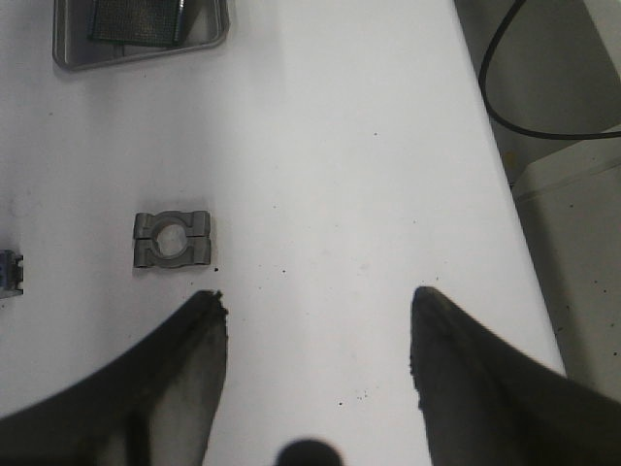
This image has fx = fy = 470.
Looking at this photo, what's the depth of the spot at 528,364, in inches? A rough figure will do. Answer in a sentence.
The spot at 528,364 appears at a camera distance of 3in.
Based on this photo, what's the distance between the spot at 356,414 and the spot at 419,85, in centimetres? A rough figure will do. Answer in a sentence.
Taking depth into account, the spot at 356,414 and the spot at 419,85 are 24cm apart.
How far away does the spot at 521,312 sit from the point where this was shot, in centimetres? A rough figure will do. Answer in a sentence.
From the viewpoint of this photo, the spot at 521,312 is 31cm away.
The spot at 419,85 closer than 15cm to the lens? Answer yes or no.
no
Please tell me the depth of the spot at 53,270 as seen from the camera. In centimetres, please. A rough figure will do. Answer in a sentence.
From the lens, the spot at 53,270 is about 34cm away.
